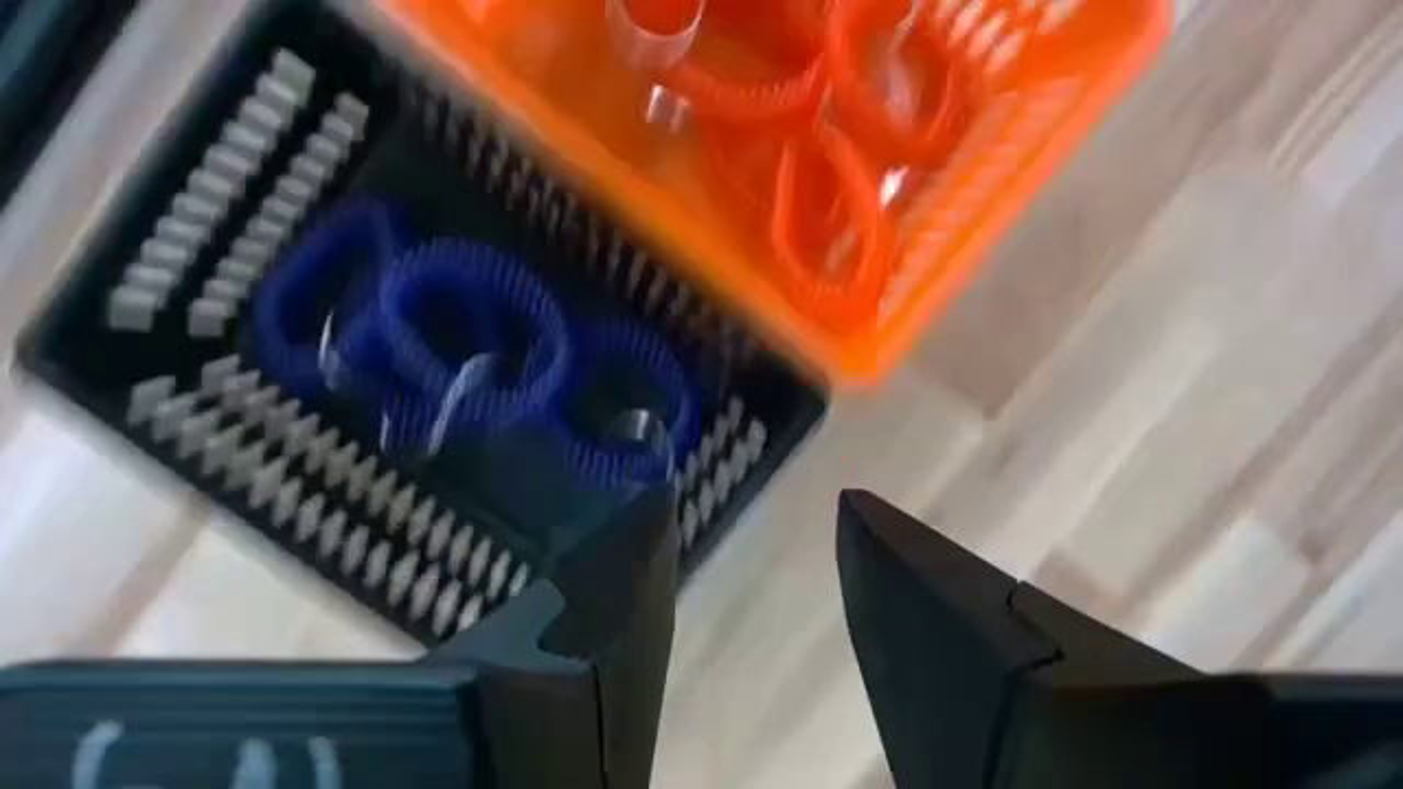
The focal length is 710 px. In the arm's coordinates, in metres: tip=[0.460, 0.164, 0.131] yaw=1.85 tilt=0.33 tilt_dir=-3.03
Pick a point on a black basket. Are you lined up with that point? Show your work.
Black basket: pixel (435, 161)
Where the gripper would land: (736, 475)
Offset right in the image: about -0.083 m
Offset up in the image: about 0.087 m
Image right, in the arm's axes = (cos(yaw), sin(yaw)) = (cos(1.85), sin(1.85)) = (-0.276, 0.961)
Image up, in the arm's axes = (-sin(yaw), cos(yaw)) = (-0.961, -0.276)
Move = offset right * image right + offset up * image up = -0.083 * (-0.276, 0.961) + 0.087 * (-0.961, -0.276) = (-0.061, -0.104) m
Goal = tip + move = (0.460, 0.164) + (-0.061, -0.104) = (0.399, 0.060) m
Length of the move = sqrt((-0.061)^2 + (-0.104)^2) = 0.121 m
Lined up (within 0.02 m)? 0.121 >= 0.02, so no
